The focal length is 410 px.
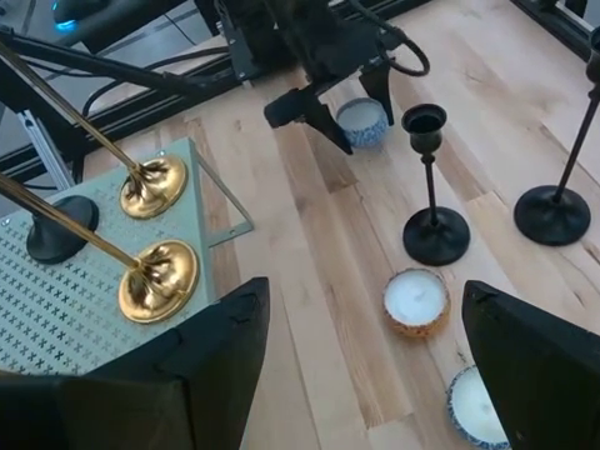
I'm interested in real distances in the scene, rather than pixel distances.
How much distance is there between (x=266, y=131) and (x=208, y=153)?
0.311ft

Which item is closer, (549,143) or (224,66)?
(549,143)

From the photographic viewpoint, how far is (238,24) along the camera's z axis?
0.640 m

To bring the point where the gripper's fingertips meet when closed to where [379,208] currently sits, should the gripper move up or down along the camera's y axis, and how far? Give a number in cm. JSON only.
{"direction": "up", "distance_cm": 3.8}

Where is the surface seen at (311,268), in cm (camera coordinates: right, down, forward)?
(1.4, 4.8, 45.0)

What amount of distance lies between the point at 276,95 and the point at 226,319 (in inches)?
23.50

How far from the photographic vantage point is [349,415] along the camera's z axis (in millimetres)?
356

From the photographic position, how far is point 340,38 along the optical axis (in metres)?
0.412

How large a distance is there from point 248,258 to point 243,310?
0.407 m

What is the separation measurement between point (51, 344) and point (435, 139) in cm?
32.6

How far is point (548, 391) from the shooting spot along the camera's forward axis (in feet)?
0.219

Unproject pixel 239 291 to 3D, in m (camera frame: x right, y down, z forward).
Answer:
(-0.014, 0.016, 0.096)

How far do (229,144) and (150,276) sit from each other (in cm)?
35.1

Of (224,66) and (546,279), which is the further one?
(224,66)

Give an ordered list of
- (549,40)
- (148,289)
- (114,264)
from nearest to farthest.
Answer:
(148,289) < (114,264) < (549,40)

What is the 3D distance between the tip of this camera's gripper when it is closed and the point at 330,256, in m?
0.342

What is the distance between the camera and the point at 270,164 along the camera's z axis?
1.831ft

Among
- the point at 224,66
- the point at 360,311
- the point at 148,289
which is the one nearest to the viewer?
the point at 148,289

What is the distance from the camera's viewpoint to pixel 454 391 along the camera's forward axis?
30.6 centimetres

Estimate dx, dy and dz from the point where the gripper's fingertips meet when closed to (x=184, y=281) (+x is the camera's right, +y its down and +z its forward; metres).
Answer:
(-0.101, 0.022, 0.187)

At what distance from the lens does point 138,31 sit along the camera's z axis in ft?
3.061

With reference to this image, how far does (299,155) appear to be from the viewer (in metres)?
0.549

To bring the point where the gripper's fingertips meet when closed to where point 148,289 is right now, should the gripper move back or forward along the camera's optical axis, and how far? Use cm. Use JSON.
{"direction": "forward", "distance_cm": 18.8}

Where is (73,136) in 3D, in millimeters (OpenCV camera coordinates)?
(-371, -145, 688)

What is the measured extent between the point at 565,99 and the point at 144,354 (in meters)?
0.541

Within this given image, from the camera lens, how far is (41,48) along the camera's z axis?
0.576 m

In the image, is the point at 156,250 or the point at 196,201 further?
the point at 196,201
